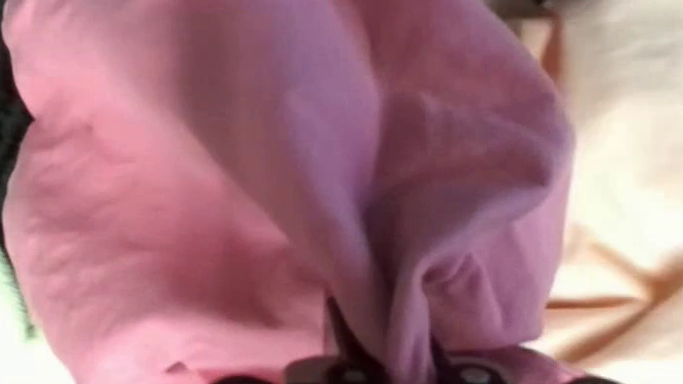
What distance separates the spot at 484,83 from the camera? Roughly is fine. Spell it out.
Seventeen centimetres
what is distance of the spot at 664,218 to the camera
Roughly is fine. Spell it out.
Twenty-eight centimetres
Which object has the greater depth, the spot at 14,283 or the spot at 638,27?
The spot at 14,283
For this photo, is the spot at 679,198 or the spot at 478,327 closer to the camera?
The spot at 478,327
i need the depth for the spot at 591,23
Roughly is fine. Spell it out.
Twenty-eight centimetres
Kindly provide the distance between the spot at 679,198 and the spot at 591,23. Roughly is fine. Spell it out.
Seven centimetres
